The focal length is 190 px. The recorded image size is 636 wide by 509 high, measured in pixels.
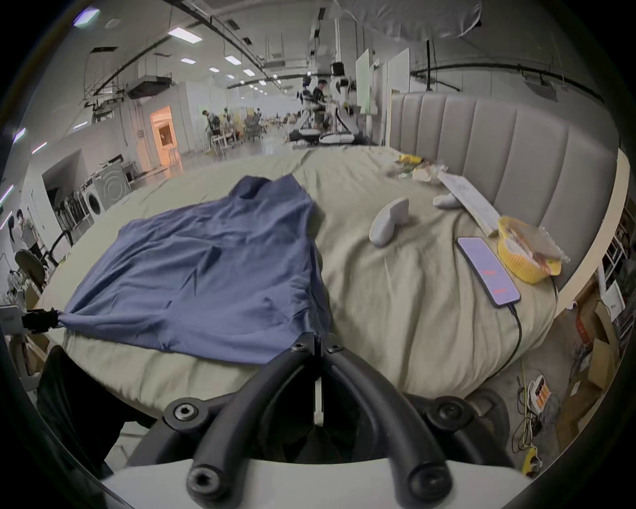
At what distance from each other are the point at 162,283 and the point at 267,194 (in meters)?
0.313

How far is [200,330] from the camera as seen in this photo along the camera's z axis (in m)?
0.187

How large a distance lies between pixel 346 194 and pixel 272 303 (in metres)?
0.342

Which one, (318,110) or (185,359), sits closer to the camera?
(185,359)

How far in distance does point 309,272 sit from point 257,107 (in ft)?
22.432

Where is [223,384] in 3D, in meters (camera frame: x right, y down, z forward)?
(-0.098, 0.133, 0.147)

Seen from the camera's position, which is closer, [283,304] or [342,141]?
[283,304]

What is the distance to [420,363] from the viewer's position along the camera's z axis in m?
0.157

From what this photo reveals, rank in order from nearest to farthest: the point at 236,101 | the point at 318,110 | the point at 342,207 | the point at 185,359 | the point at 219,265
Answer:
the point at 185,359 → the point at 219,265 → the point at 342,207 → the point at 318,110 → the point at 236,101

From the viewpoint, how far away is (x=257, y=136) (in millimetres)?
5287

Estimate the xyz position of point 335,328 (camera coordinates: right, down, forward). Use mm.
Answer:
(19, 82, 197)

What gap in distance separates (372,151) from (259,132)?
6.044 meters

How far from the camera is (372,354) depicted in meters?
0.172

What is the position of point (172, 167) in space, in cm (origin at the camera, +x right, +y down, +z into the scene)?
(-434.7, -259.0, 410.1)

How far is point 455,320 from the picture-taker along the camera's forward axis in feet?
0.611

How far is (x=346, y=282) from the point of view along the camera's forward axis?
0.245 m

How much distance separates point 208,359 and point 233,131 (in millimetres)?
6895

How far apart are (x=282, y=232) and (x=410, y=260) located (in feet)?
0.699

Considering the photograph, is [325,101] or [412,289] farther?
[325,101]

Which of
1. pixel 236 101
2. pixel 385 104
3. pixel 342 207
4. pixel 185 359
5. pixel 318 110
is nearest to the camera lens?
pixel 185 359

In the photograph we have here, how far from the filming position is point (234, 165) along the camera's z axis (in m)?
0.792

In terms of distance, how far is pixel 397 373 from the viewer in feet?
0.496

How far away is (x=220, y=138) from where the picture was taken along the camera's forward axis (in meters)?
4.456
